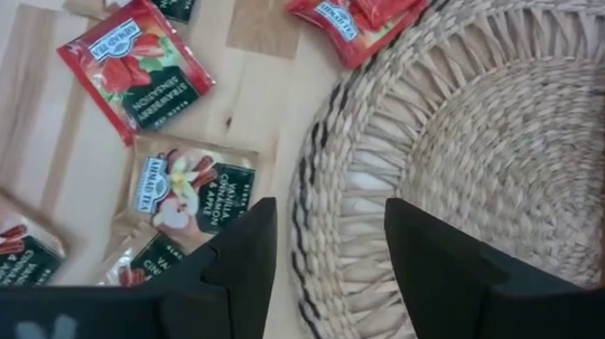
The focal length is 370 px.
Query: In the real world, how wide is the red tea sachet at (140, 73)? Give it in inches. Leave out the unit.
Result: 2.5
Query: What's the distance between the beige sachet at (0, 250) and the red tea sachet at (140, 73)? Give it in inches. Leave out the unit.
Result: 5.0
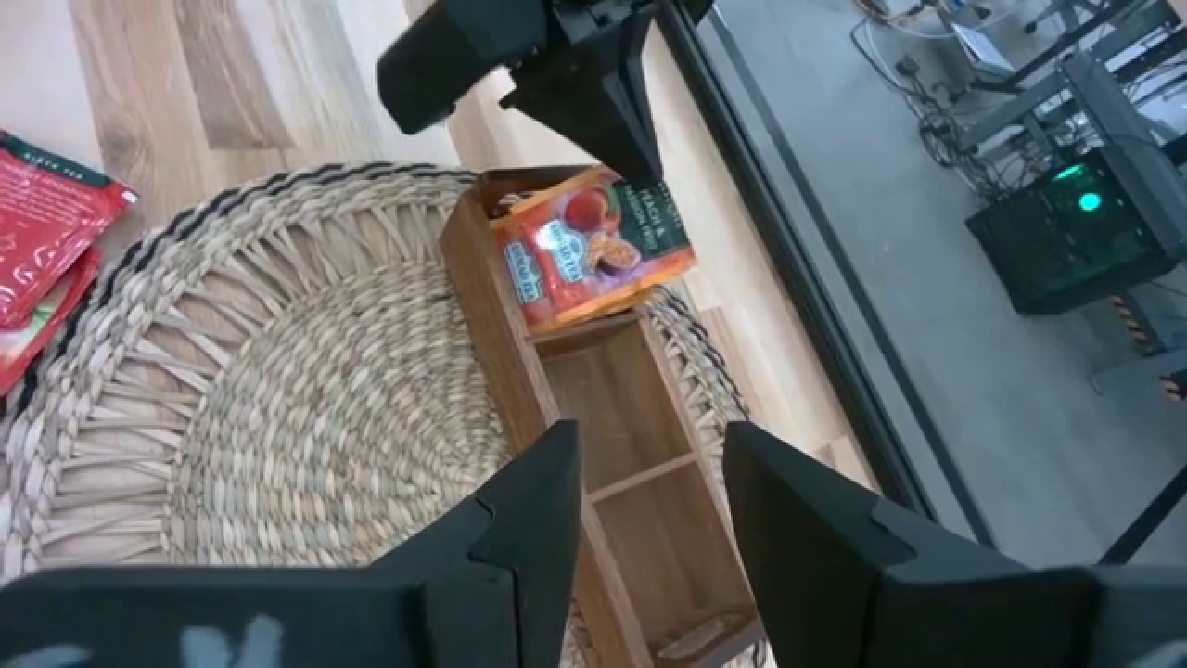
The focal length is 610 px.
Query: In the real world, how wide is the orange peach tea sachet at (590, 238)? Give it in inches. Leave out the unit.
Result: 3.6
